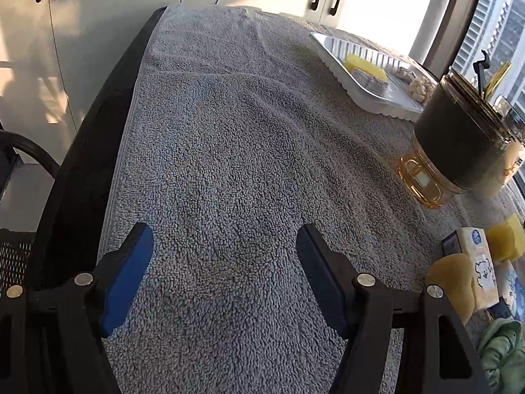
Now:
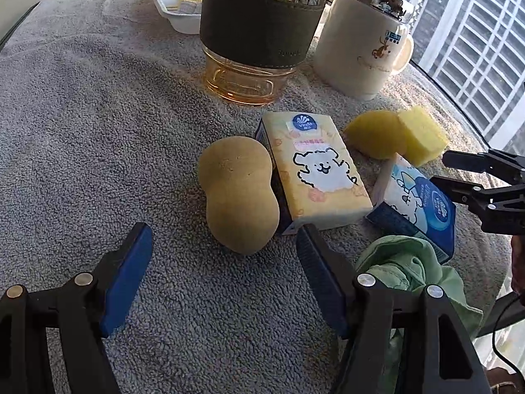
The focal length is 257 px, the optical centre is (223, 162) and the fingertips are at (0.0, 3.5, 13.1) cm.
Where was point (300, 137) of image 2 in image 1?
[476, 249]
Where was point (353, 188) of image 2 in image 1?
[494, 288]
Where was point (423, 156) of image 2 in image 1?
[515, 259]
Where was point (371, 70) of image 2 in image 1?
[497, 183]
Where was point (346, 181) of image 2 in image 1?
[492, 283]
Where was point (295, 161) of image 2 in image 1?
[476, 269]
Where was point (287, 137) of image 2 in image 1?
[471, 250]
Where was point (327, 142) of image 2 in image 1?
[485, 253]
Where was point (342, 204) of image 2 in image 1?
[491, 299]
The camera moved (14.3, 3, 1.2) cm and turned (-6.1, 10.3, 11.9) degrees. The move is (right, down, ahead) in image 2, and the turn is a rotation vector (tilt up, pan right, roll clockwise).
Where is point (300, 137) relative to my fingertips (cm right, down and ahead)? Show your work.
Same point in image 1: (476, 249)
Lens distortion: too large to triangulate
Depth ≈ 14.9 cm
Right of the camera ≈ 4.7 cm
Down from the camera ≈ -1.5 cm
Offset = (right, down, depth) − fingertips = (4.7, -1.5, 14.9) − (0.0, 3.5, 13.1) = (4.7, -5.0, 1.8) cm
Is that point where the fingertips would close? no
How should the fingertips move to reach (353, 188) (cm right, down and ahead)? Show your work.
Same point in image 1: (494, 288)
Lens distortion: too large to triangulate
Depth ≈ 13.0 cm
Right of the camera ≈ 7.3 cm
Down from the camera ≈ 1.4 cm
Offset = (right, down, depth) − fingertips = (7.3, 1.4, 13.0) − (0.0, 3.5, 13.1) = (7.3, -2.1, -0.1) cm
Is that point where the fingertips would close? no
